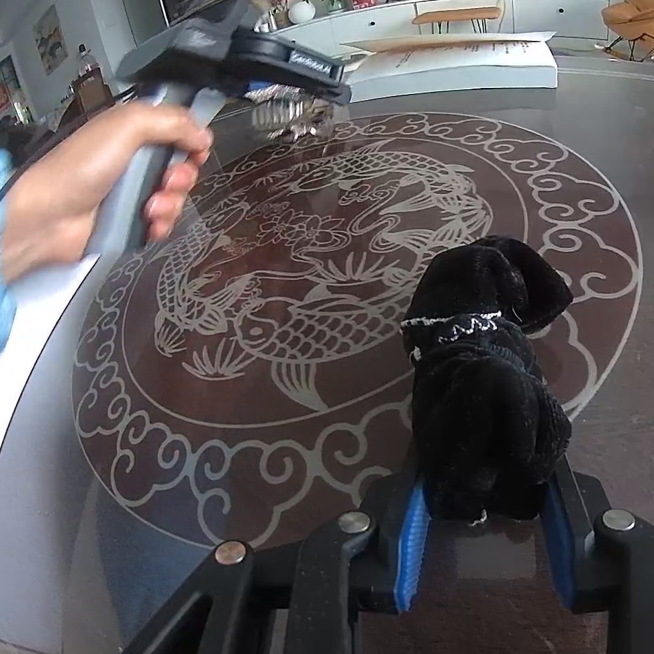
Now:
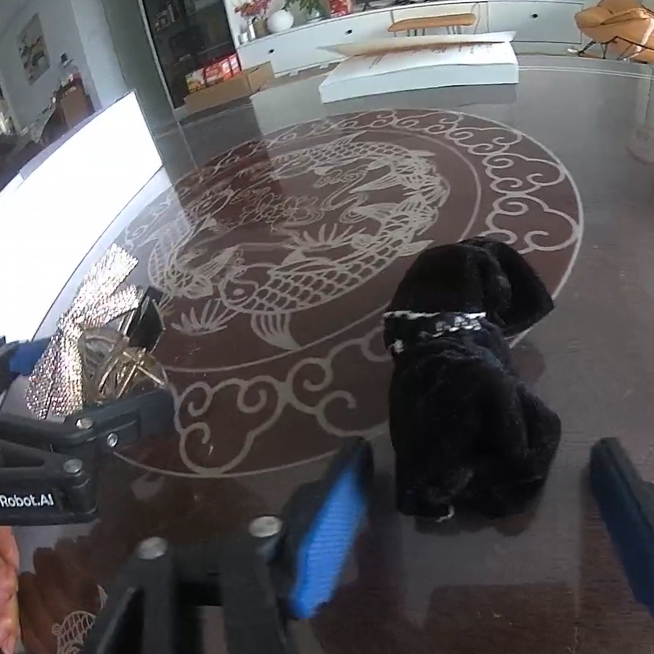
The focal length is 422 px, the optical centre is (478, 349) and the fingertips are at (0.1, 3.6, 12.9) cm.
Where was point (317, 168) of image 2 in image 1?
[342, 181]
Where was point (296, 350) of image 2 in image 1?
[324, 411]
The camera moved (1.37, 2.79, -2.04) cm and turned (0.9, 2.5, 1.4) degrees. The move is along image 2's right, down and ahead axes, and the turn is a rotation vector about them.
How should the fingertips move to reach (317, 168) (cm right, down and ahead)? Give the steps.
Same point in image 1: (342, 181)
Lens distortion: too large to triangulate
Depth ≈ 27.7 cm
Right of the camera ≈ -11.9 cm
Down from the camera ≈ -13.6 cm
Offset = (right, down, depth) − fingertips = (-11.9, -13.6, 27.7) − (0.1, 3.6, 12.9) = (-12.0, -17.2, 14.8) cm
Is that point where the fingertips would close? no
